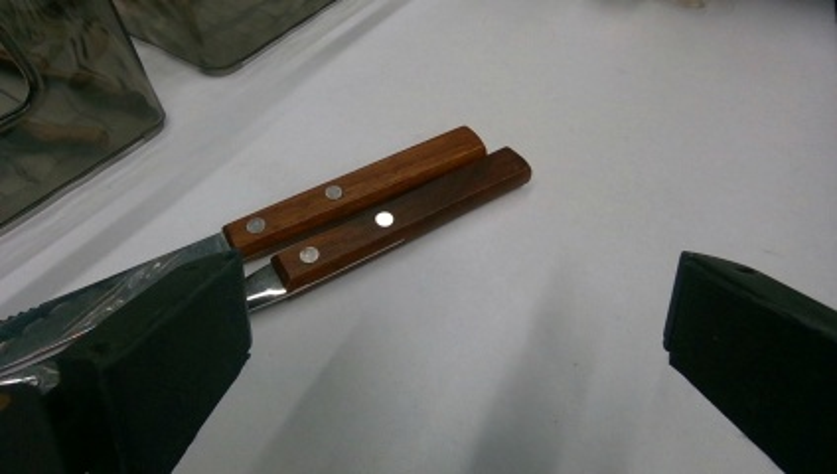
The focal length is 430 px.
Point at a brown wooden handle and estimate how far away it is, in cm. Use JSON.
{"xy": [287, 222], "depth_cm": 13.7}
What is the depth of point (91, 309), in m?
0.119
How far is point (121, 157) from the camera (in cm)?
15.8
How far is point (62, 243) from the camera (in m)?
0.136
